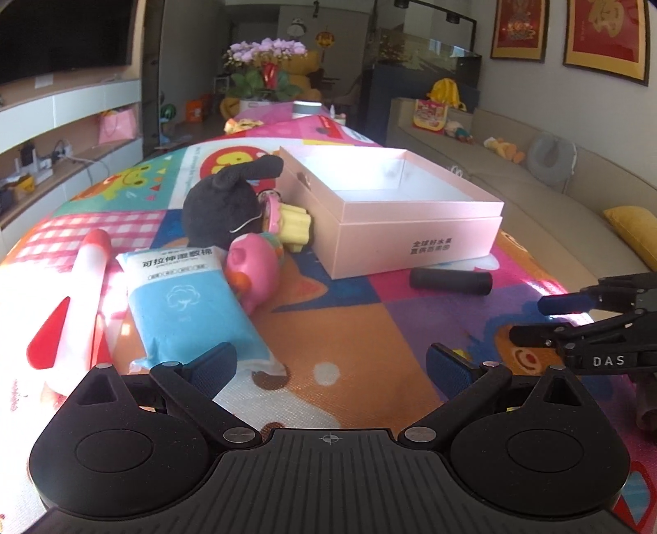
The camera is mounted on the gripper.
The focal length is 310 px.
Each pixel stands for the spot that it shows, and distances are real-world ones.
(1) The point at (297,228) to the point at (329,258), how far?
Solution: 0.038 m
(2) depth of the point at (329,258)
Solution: 0.251 m
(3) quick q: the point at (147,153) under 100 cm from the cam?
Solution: No
